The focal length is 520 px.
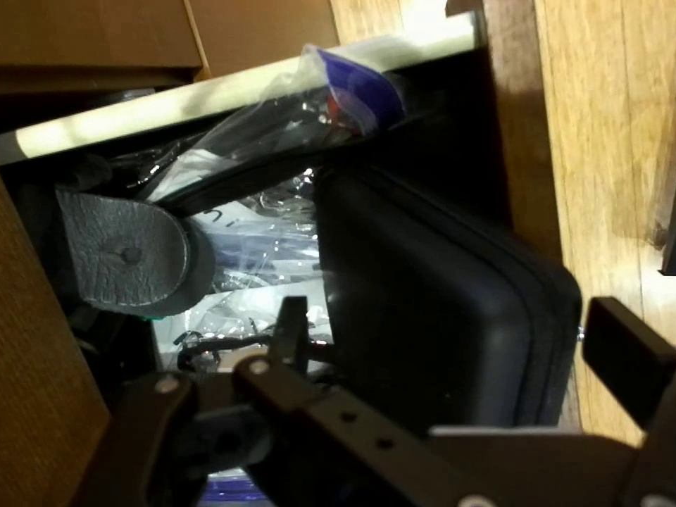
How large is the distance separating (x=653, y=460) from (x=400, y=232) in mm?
115

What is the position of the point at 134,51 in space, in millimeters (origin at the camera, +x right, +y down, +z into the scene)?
(-125, -124, 322)

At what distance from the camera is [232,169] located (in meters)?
0.239

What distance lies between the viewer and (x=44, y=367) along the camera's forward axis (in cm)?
21.0

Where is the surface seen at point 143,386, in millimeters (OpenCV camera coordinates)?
(-40, 27, 107)

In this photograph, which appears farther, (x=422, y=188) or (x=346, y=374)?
(x=346, y=374)

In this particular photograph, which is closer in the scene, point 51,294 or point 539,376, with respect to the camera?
point 539,376

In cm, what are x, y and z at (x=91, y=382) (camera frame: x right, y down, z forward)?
(-11.1, 5.8, 23.5)

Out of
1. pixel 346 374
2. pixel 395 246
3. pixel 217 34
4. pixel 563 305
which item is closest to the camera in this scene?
pixel 563 305

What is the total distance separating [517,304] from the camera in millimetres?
149

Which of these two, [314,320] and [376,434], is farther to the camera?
[314,320]

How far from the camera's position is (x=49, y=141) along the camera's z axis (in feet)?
0.741

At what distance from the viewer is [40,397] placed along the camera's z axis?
0.205 metres

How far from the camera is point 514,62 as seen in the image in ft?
0.545

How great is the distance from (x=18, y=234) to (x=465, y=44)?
0.189 m

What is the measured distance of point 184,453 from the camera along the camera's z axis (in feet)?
0.342

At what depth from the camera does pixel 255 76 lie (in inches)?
7.98

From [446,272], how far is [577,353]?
0.068 m

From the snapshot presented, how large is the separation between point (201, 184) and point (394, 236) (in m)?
0.111

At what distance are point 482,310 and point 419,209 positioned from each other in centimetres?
4.9

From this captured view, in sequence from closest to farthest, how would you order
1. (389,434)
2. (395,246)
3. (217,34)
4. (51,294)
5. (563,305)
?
(389,434), (563,305), (395,246), (51,294), (217,34)

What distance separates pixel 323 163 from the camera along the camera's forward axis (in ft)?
0.754

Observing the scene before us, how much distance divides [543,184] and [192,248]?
17.2 cm
